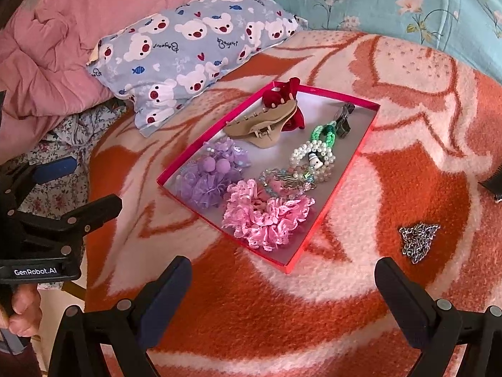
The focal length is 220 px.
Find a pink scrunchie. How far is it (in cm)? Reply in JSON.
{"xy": [266, 224], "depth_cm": 19.9}
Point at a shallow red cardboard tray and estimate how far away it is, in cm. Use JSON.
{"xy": [286, 262], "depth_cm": 19.2}
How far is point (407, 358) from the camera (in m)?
0.126
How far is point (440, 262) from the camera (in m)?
0.182
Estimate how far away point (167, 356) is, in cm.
16.0
